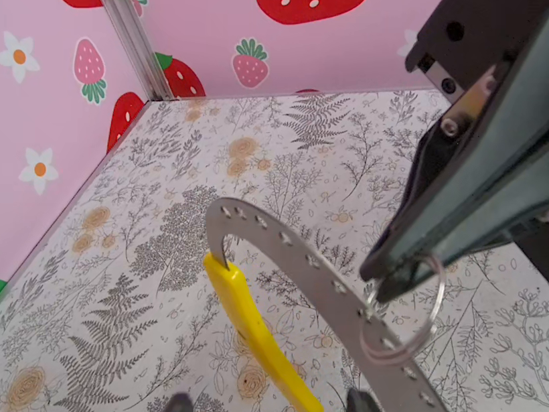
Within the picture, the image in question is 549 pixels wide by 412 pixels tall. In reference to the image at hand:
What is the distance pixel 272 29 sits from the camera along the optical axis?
70.4cm

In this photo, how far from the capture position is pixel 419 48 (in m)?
0.162

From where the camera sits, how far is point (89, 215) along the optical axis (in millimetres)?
632

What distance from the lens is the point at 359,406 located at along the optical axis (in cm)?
9.1

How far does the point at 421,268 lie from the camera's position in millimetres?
102

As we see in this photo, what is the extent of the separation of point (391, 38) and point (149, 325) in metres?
0.495

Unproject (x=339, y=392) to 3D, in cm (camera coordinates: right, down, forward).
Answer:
(5.3, 14.2, 39.1)

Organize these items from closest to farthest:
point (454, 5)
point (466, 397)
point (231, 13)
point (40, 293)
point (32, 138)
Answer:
point (454, 5)
point (466, 397)
point (40, 293)
point (32, 138)
point (231, 13)

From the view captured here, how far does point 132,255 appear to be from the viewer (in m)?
0.557

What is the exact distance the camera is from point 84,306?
1.722ft

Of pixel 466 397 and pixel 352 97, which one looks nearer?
pixel 466 397

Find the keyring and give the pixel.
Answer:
(437,305)

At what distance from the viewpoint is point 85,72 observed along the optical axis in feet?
2.315

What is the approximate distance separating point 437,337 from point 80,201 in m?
0.510

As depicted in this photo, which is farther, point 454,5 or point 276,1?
point 276,1

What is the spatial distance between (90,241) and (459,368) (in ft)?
1.489

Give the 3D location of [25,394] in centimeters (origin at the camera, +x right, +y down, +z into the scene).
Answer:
(-24.9, 17.2, 46.9)

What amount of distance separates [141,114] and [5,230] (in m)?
0.288
